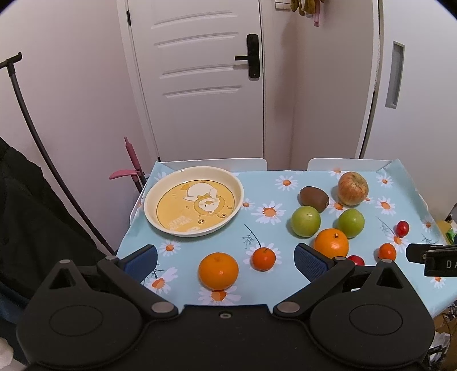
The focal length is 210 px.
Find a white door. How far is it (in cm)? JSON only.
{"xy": [200, 80], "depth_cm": 113.0}
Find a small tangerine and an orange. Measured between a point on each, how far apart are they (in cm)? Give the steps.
Small tangerine: pixel (263, 258), depth ≈ 31.1 cm
Orange: pixel (218, 270), depth ≈ 28.6 cm
Difference across the image ≈ 6.8 cm
Depth difference = 31.1 − 28.6 = 2.5 cm
Straight-line distance = √(difference across the image² + depth difference²) = √(6.8² + 2.5²) = 7.2 cm
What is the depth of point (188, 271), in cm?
33.1
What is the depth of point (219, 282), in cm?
28.4
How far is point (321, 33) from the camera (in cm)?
58.5
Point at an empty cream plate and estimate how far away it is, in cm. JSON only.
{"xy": [194, 201], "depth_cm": 44.9}
